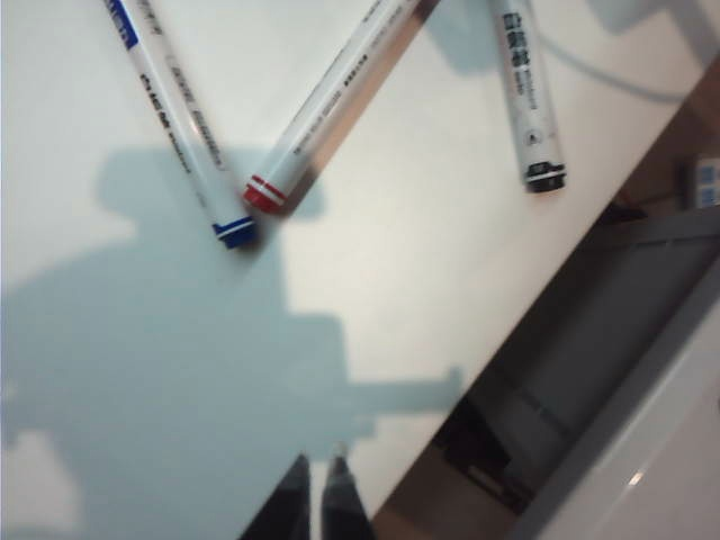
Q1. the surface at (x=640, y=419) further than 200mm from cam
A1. Yes

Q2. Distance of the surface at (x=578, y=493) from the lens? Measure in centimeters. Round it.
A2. That's 24cm.

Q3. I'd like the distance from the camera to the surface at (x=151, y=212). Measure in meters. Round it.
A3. Estimated at 0.21m.

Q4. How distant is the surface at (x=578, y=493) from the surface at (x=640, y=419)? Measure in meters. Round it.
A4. My estimate is 0.05m.

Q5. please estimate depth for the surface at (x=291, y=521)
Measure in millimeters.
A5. The surface at (x=291, y=521) sits about 78mm away.

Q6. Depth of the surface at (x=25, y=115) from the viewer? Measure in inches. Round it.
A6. About 8in.

